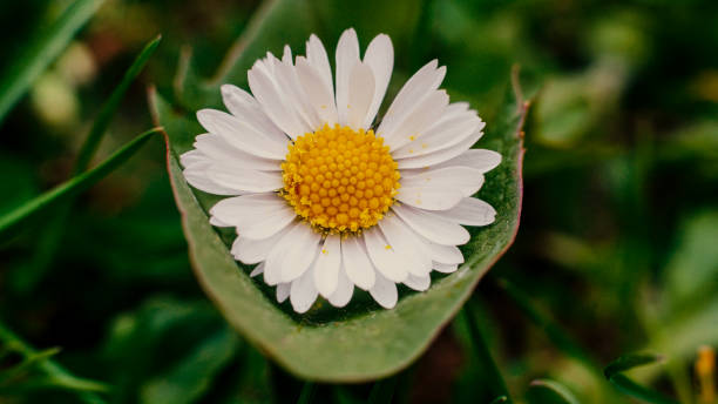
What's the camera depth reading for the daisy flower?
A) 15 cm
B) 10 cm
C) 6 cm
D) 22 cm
C
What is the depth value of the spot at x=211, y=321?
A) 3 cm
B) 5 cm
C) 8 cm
C
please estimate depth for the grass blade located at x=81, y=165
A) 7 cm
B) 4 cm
A
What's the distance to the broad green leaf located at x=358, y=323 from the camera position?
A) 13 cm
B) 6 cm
B
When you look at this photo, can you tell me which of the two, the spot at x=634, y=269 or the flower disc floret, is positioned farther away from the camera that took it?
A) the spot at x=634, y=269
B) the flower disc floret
A
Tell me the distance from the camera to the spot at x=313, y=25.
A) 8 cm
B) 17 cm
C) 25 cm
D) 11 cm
A
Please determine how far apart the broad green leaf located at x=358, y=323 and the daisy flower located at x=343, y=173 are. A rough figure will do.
1 cm
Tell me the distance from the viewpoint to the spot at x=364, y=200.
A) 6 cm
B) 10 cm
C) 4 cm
A
